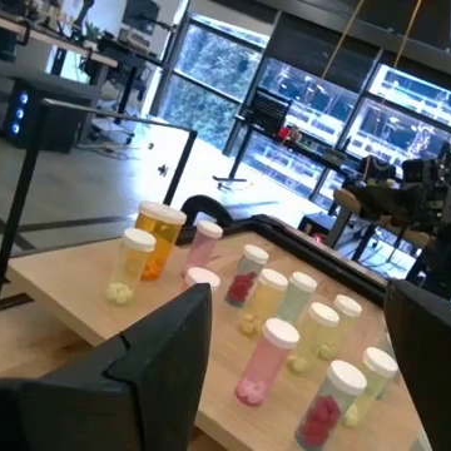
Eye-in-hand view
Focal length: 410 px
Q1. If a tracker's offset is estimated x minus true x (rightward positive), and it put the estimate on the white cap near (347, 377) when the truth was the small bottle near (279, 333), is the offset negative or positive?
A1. positive

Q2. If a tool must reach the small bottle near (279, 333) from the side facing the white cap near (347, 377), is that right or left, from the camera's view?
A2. right

